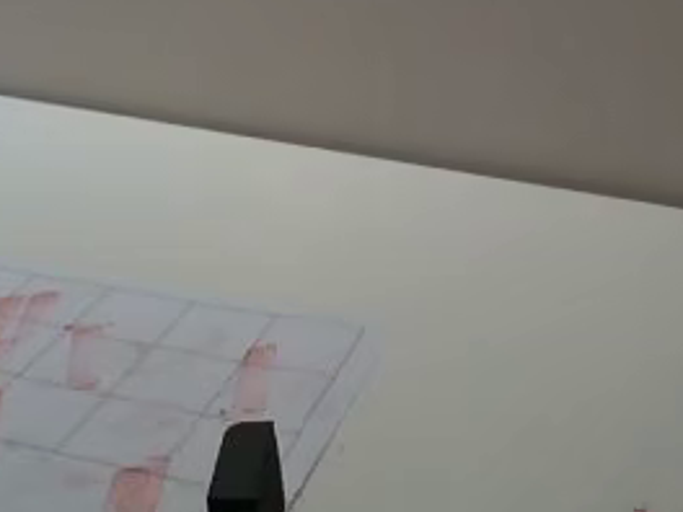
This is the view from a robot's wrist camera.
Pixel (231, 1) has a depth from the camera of 53.9 centimetres.
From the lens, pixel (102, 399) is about 39.2 centimetres away.
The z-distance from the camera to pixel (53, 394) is 39.4 centimetres.
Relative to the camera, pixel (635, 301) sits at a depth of 42.0 centimetres.
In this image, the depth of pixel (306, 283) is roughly 44.8 centimetres.
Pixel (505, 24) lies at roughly 47.8 centimetres from the camera.
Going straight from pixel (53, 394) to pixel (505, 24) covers 25.8 centimetres.
